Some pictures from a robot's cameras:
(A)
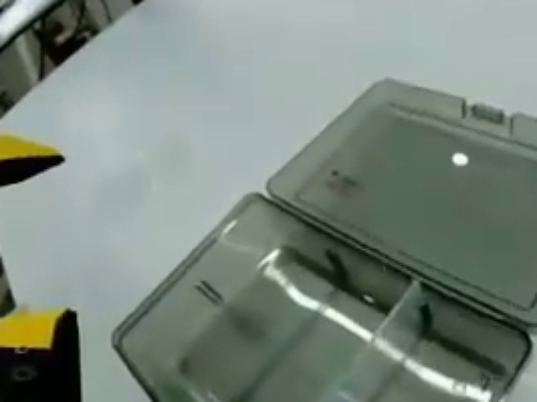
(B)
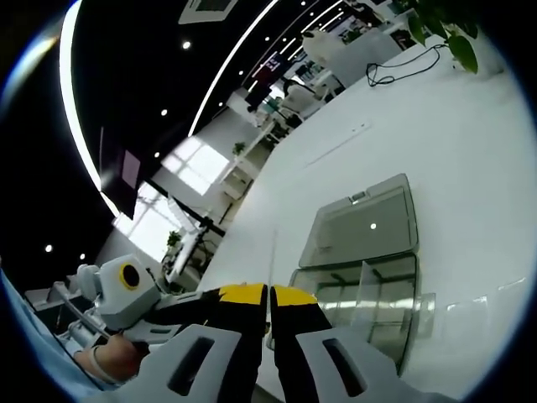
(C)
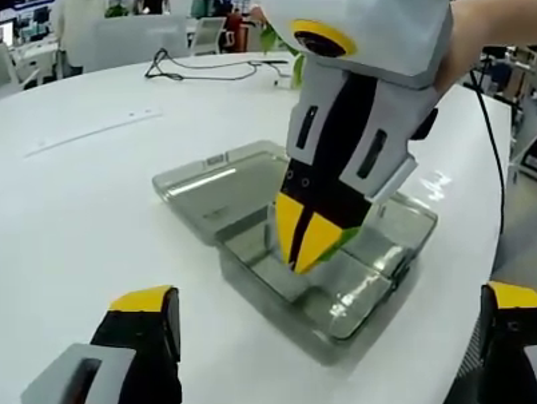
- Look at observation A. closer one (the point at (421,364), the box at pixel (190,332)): point at (421,364)
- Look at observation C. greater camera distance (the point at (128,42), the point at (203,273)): point at (128,42)
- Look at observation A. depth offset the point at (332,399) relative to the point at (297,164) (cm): -10
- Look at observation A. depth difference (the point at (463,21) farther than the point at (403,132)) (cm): 9
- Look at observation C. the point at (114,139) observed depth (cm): 41
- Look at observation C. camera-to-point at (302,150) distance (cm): 16
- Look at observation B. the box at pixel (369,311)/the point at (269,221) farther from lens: point at (269,221)
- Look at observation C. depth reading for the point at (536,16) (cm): 10
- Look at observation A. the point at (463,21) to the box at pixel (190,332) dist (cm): 34
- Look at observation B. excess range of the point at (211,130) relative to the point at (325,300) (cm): 528
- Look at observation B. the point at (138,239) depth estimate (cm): 369
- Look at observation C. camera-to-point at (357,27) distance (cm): 8
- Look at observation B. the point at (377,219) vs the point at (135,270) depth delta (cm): 6
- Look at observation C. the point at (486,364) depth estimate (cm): 6
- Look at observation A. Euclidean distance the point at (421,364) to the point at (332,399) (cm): 6
